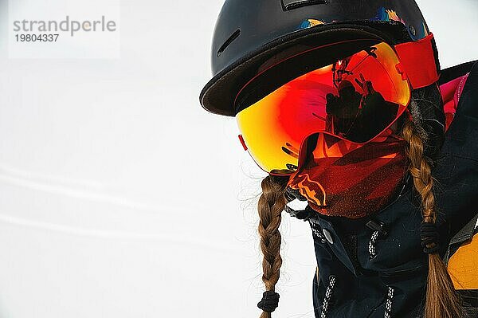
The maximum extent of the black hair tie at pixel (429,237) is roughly 0.029 m.
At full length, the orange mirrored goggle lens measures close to 0.168 m.
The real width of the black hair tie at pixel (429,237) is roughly 0.016 m.
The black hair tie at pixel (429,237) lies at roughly 0.935 m from the camera.
